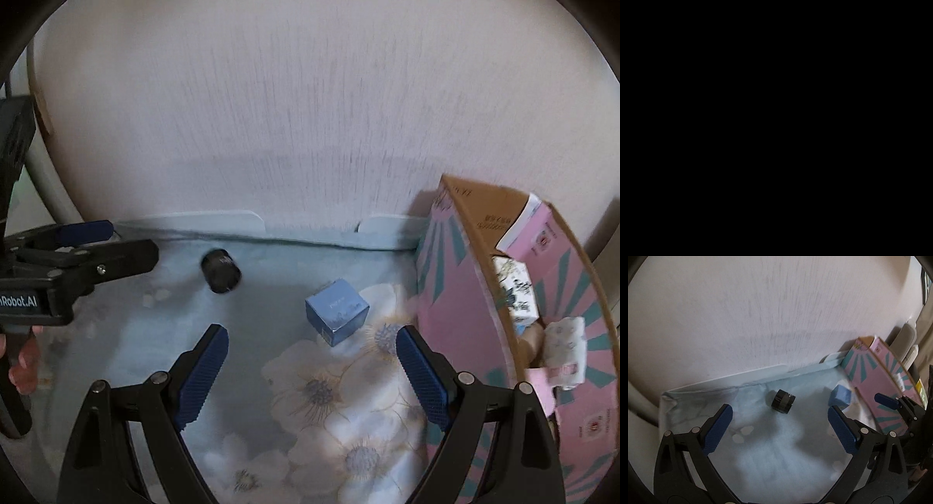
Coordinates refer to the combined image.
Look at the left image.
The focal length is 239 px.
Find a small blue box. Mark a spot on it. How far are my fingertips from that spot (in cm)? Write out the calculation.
Where the fingertips would meet: at (314, 325), depth ≈ 12.9 cm
Small blue box: at (336, 310), depth ≈ 17.7 cm
Ahead = object depth - fingertip depth = 17.7 - 12.9 = 4.8 cm
Right of the fingertips ≈ 1.7 cm
Down from the fingertips ≈ 0.3 cm
Total distance = √(ahead² + right² + down²) = √(4.8² + 1.7² + 0.3²) = 5.1 cm
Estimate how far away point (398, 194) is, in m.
0.22
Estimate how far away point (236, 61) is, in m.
0.14
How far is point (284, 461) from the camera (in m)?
0.13
